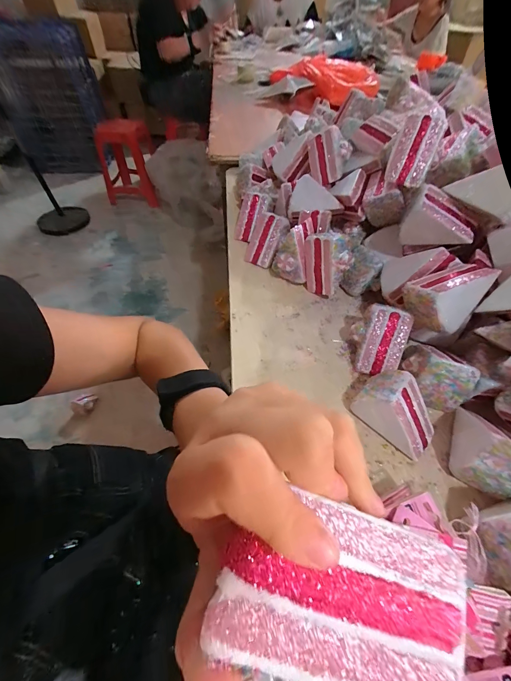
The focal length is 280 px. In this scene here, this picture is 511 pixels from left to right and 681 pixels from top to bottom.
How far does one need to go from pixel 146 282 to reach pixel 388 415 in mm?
1613

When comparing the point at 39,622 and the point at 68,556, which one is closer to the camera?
the point at 39,622

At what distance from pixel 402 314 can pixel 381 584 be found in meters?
0.307

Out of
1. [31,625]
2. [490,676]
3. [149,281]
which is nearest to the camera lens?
[490,676]

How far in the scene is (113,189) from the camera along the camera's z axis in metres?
2.181

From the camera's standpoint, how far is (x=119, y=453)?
40.0 cm

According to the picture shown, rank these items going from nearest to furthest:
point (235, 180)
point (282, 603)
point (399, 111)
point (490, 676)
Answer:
point (282, 603)
point (490, 676)
point (399, 111)
point (235, 180)

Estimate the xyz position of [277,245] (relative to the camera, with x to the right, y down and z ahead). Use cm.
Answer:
(3.6, -15.8, 45.9)

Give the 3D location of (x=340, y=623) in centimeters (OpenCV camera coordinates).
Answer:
(2.5, 8.5, 8.3)

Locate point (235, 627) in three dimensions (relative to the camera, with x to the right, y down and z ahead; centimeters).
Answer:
(-0.5, 8.0, 7.7)

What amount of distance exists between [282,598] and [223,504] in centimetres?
3.8

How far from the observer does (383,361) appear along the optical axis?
349 mm

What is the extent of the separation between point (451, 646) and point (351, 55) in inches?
100.47

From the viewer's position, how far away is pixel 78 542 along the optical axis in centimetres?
28.1

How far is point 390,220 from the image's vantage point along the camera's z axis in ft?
1.419

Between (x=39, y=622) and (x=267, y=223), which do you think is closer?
(x=39, y=622)

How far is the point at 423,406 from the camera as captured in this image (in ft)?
0.977

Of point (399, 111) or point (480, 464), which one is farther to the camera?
point (399, 111)

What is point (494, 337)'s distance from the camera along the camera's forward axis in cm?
30.0

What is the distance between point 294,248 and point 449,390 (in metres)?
0.269

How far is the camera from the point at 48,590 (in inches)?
9.83

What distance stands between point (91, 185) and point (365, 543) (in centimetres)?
294.0

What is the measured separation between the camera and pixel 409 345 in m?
0.388
